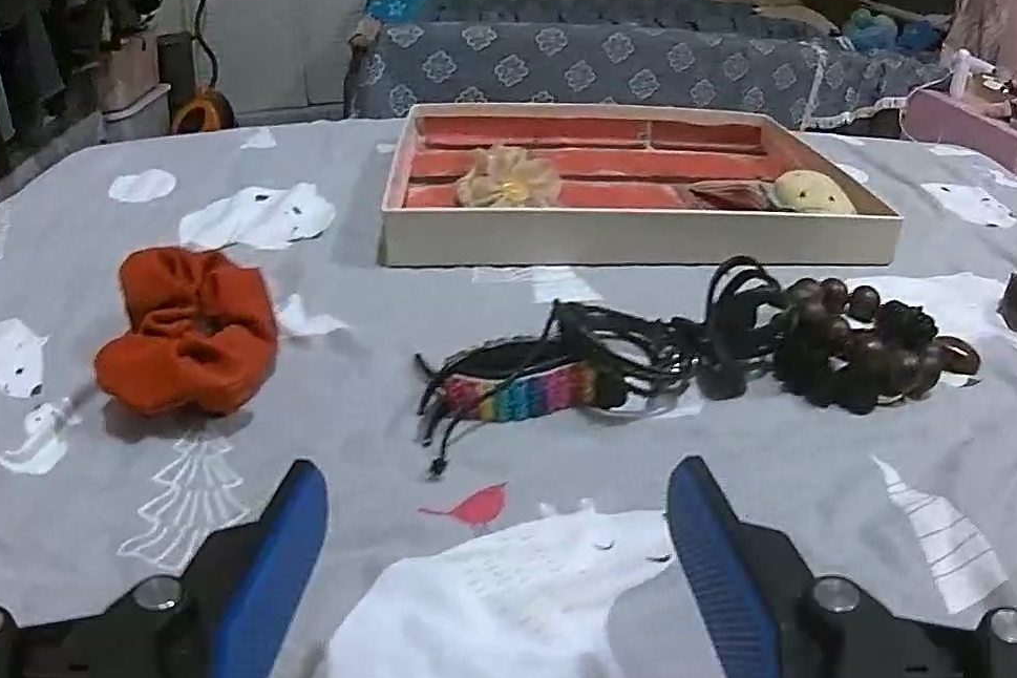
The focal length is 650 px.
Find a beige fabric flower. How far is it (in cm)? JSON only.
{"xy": [506, 176], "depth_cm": 41.0}
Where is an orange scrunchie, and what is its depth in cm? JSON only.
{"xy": [197, 342], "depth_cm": 23.6}
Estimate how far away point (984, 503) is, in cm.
19.3
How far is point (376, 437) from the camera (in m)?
0.24
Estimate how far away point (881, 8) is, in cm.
268.9
